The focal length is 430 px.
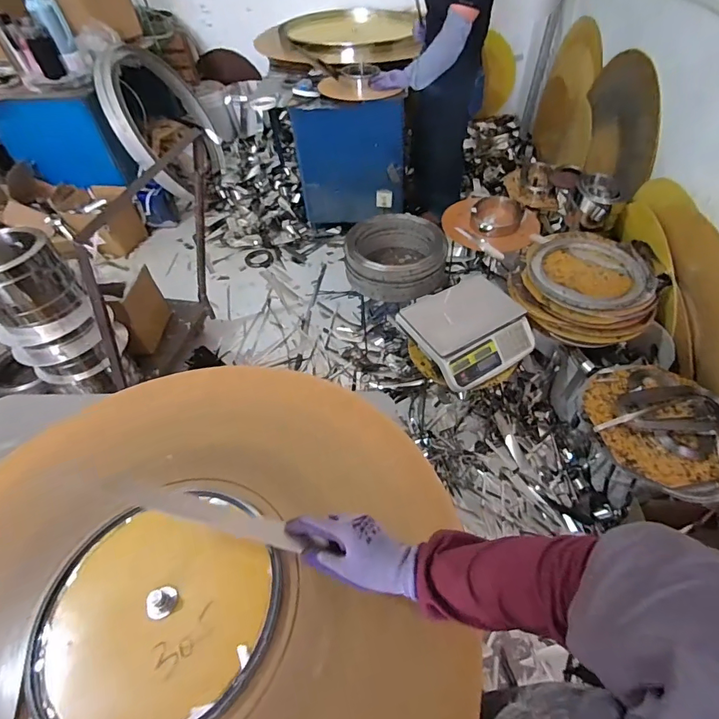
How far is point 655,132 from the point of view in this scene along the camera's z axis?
5.428 ft

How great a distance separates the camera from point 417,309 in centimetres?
131.2

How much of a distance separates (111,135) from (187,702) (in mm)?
2611

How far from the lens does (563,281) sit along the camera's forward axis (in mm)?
1405

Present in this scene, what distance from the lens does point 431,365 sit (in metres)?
1.301

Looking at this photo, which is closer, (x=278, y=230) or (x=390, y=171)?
(x=390, y=171)

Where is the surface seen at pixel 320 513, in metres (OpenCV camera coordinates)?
(-0.060, 0.243, 0.685)

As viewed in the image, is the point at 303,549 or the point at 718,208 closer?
the point at 303,549

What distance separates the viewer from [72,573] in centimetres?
63.3

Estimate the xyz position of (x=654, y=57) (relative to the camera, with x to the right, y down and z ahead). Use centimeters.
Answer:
(127.7, -130.7, 171.8)

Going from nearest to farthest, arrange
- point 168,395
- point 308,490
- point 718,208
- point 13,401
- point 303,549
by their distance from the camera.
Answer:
point 303,549 < point 308,490 < point 168,395 < point 13,401 < point 718,208

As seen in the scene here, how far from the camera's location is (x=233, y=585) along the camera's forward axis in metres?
0.605

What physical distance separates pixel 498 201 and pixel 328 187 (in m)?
0.975

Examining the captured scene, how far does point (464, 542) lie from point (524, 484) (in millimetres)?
1104

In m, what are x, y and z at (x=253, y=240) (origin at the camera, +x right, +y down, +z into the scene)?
(-0.612, -0.698, 2.520)

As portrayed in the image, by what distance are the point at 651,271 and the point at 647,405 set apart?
510 millimetres

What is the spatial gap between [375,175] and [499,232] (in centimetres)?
86.7

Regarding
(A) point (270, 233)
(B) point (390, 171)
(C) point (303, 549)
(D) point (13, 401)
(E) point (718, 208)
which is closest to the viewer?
(C) point (303, 549)

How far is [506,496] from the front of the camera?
1.454 metres

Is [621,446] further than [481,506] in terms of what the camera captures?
No

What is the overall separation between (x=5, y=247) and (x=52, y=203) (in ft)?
4.463

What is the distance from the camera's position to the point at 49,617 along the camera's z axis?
1.968 ft

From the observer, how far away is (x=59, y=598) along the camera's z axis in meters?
0.613
